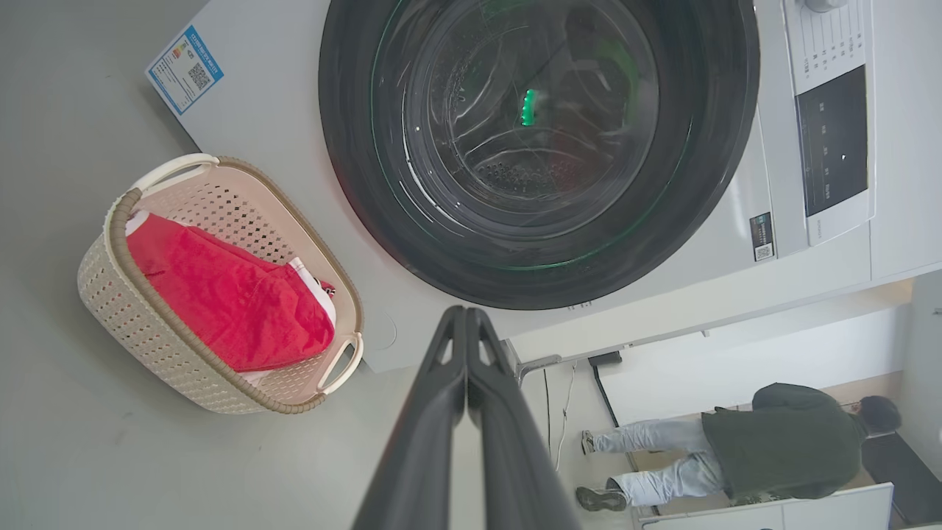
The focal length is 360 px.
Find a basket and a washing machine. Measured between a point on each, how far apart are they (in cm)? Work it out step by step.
Basket: pixel (217, 196), depth ≈ 41.1 cm
Washing machine: pixel (544, 159), depth ≈ 46.5 cm
Offset in the image plane ≈ 39.4 cm
Depth offset = 46.5 − 41.1 = 5.4 cm
Straight-line distance = √(offset in the image plane² + depth offset²) = √(39.4² + 5.4²) = 39.8 cm
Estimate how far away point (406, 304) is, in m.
0.565
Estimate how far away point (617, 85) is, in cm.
40.4
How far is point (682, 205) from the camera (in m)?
0.403
